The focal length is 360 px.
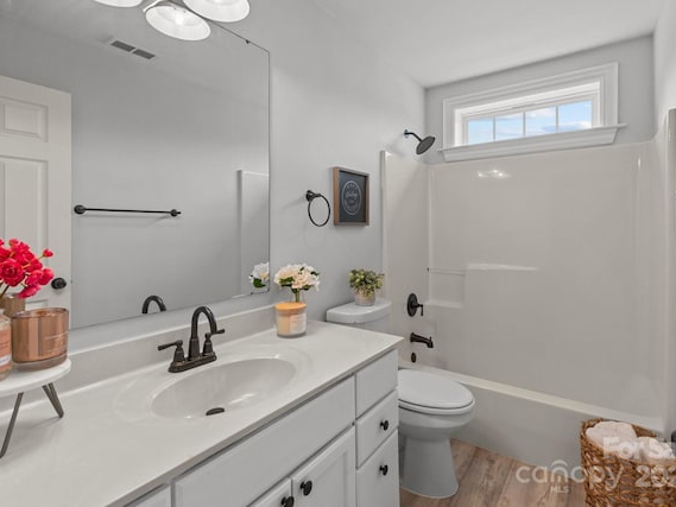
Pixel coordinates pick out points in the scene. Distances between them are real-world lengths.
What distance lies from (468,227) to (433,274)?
1.49 ft

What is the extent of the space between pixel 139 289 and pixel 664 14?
8.91 feet

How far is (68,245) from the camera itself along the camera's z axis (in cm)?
103

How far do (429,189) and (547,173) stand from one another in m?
0.81

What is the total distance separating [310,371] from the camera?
1133 mm

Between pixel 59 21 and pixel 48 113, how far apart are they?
0.27m

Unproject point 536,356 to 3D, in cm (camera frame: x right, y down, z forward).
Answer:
(132, 69, 239)

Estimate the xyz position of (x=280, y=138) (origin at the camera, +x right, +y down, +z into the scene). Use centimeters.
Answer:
(-25, -52, 164)

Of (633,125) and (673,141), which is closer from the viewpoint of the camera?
(673,141)

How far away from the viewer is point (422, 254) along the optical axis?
2.77 meters

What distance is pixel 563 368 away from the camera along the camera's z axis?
231 centimetres

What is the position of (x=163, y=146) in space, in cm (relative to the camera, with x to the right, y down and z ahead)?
(-59, -36, 124)

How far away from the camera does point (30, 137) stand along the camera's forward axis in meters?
0.96

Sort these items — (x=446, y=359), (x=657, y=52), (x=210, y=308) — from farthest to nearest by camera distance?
(x=446, y=359), (x=657, y=52), (x=210, y=308)

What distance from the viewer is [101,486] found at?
626 millimetres

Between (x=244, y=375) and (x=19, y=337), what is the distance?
0.64 metres

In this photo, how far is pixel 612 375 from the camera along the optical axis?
217 cm

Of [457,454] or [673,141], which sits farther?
[457,454]

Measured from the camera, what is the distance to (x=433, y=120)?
292 centimetres

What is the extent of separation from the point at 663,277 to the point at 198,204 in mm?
2215

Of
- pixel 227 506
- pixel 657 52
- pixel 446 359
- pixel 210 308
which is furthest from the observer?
pixel 446 359

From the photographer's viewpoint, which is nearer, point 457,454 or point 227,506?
point 227,506

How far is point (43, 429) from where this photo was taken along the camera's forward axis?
0.82 meters
